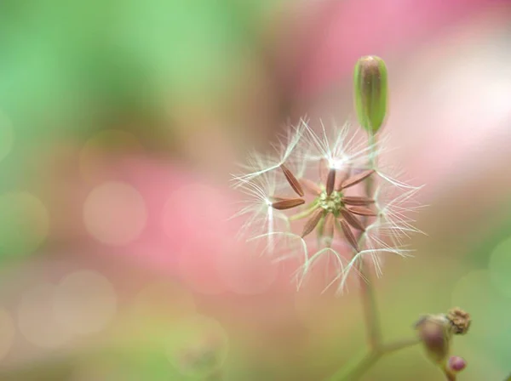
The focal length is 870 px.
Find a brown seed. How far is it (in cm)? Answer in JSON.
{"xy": [357, 179], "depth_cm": 4.6}
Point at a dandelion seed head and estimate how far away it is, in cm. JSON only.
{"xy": [327, 202], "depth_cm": 4.6}
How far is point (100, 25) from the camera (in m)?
0.074
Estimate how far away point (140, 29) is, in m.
0.075
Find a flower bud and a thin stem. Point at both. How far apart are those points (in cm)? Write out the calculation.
Flower bud: pixel (370, 92), depth ≈ 4.7 cm
Thin stem: pixel (365, 275), depth ≈ 5.1 cm
Offset in the image plane ≈ 1.0 cm
Depth offset = 5.1 − 4.7 = 0.4 cm
Straight-line distance = √(offset in the image plane² + depth offset²) = √(1.0² + 0.4²) = 1.1 cm
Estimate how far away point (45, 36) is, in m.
0.073
